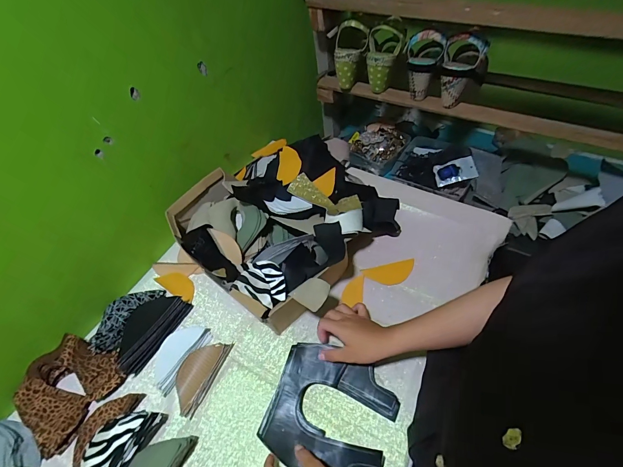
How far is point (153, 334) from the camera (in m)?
0.58
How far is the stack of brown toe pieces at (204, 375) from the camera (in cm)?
55.5
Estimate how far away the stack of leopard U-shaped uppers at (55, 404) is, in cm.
54.4
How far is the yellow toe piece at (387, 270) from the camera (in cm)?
63.7
